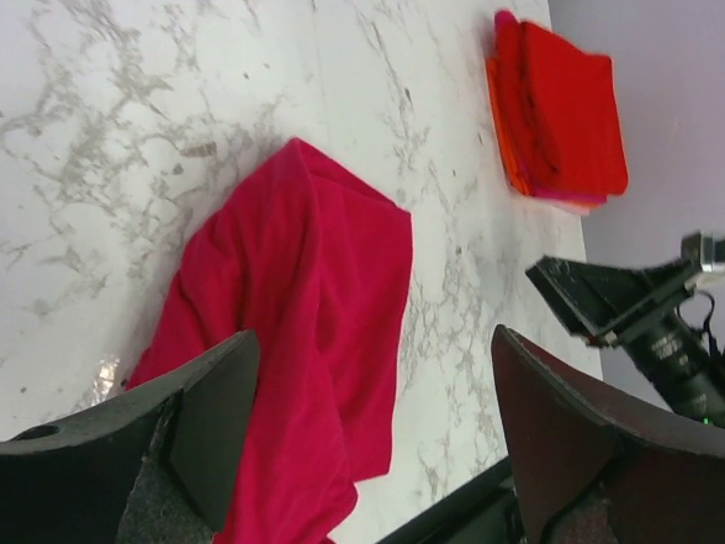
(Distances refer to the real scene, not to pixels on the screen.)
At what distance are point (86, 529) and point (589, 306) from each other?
1.383 feet

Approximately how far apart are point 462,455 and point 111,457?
0.446 meters

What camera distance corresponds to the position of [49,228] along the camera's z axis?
24.8cm

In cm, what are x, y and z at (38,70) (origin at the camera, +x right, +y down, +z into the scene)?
(-16.7, -10.4, 25.3)

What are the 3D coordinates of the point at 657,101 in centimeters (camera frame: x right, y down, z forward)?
(45.5, -26.2, 72.5)

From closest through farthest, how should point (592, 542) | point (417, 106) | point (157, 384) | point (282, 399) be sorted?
point (592, 542)
point (157, 384)
point (282, 399)
point (417, 106)

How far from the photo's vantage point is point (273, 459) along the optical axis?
10.15 inches

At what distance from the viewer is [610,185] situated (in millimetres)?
655

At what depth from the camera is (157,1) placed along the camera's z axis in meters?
0.304

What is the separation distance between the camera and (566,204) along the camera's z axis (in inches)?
26.84

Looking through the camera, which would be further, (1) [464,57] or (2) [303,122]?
(1) [464,57]

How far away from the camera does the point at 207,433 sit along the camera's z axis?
104mm

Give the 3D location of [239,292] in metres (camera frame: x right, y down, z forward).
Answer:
(-0.070, 0.012, 0.280)

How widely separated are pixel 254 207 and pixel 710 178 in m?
0.702

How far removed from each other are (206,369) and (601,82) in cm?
73.8

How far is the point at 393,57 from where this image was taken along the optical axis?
0.465 meters

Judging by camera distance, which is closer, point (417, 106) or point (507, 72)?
point (417, 106)

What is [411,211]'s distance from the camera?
0.454m

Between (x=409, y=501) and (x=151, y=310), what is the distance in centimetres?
26.8

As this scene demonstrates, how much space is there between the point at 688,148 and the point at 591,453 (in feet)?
2.609

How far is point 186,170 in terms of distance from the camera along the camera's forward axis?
11.93 inches

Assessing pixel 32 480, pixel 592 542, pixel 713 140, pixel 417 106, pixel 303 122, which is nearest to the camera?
pixel 32 480

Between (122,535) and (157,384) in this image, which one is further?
(157,384)
